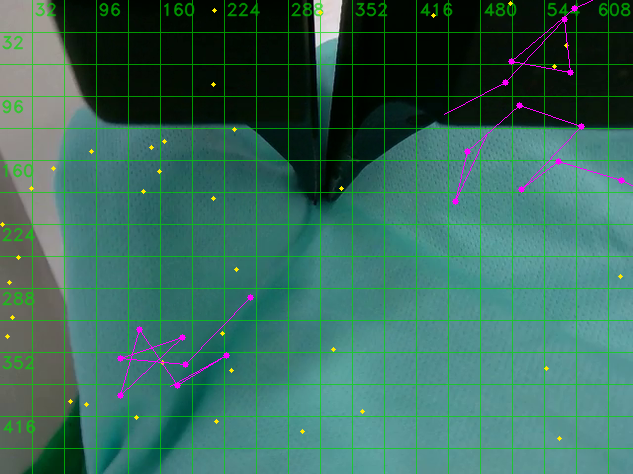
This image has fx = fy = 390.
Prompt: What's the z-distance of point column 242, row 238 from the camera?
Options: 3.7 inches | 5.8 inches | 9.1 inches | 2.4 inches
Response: 5.8 inches

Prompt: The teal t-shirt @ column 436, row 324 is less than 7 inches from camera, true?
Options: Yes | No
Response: Yes

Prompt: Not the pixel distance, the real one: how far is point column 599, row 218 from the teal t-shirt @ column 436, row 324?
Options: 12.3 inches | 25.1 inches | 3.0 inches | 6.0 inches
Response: 3.0 inches

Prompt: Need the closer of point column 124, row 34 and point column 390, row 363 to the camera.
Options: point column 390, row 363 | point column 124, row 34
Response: point column 124, row 34

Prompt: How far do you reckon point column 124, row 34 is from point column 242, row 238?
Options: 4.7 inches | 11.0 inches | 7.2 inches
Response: 4.7 inches

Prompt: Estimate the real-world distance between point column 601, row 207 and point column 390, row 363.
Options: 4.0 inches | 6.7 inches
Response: 4.0 inches

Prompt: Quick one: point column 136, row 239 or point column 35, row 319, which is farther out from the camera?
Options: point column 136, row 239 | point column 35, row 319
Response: point column 35, row 319

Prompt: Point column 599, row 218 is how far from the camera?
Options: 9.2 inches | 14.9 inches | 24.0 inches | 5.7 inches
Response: 5.7 inches

